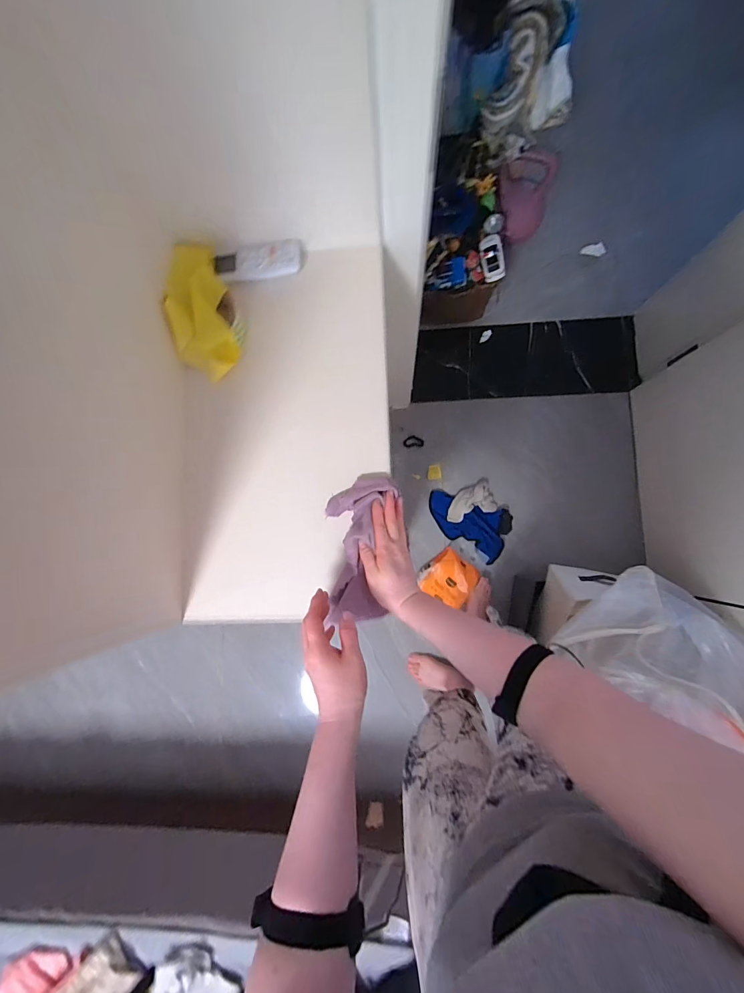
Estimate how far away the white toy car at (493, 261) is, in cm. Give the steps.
Edges: (489, 234), (494, 282)
Physical size ≈ 15.3 cm
Apparent size = √((494 - 489)² + (282 - 234)²) = 48 px
Focal length ≈ 380 px
Depth = focal length · physical size / apparent size = 380 · 15.3 / 48 = 121.1 cm
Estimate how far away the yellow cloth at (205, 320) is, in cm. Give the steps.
Edges: (183, 243), (216, 381)
Physical size ≈ 21.2 cm
Apparent size = √((216 - 183)² + (381 - 243)²) = 142 px
Depth = focal length · physical size / apparent size = 380 · 21.2 / 142 = 56.7 cm
